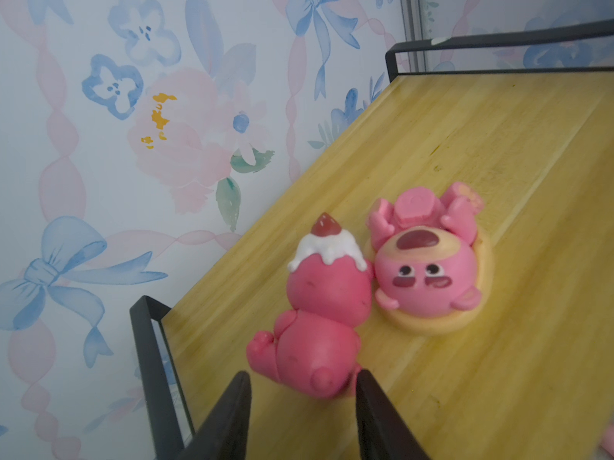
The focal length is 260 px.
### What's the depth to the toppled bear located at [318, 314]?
9.6 cm.

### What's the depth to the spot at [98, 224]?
33.0 cm.

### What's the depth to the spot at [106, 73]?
30.0 cm.

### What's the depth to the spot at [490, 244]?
10.5 cm.

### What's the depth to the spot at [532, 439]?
8.2 cm.

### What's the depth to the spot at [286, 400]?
12.1 cm.

